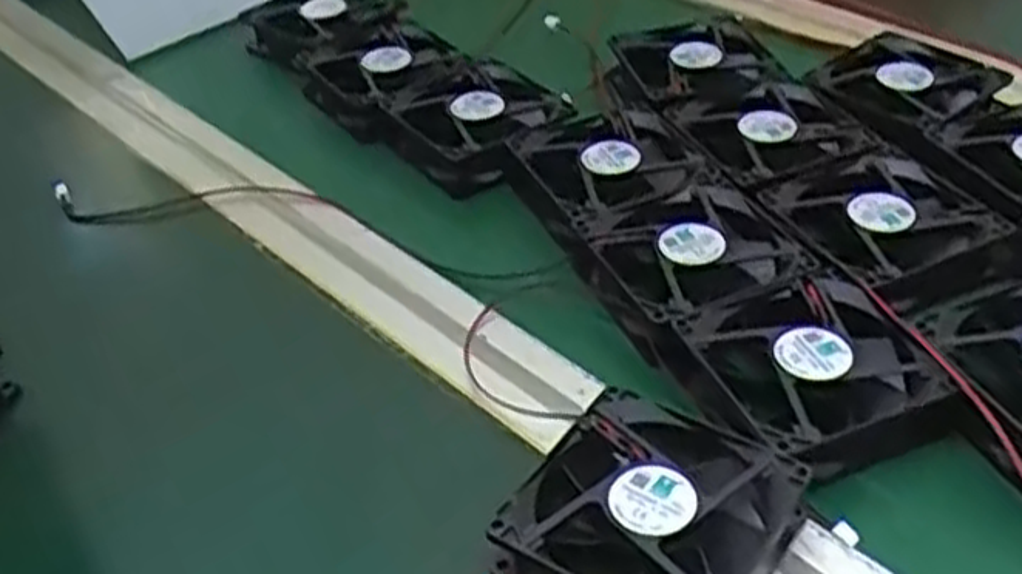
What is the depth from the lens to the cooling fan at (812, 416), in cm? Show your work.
Edges: (672, 323), (954, 420)
Actual size across the view: about 11.4 cm
Size in pixels = sqrt((954 - 672)^2 + (420 - 323)^2) = 298 px
Focal length: about 1060 px
Depth = focal length * actual size / size in pixels = 1060 * 11.4 / 298 = 40.6 cm
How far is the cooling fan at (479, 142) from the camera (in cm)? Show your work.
Edges: (418, 169), (521, 73)
Actual size across the view: about 7.7 cm
Size in pixels = sqrt((521 - 418)^2 + (169 - 73)^2) = 141 px
Depth = focal length * actual size / size in pixels = 1060 * 7.7 / 141 = 57.9 cm
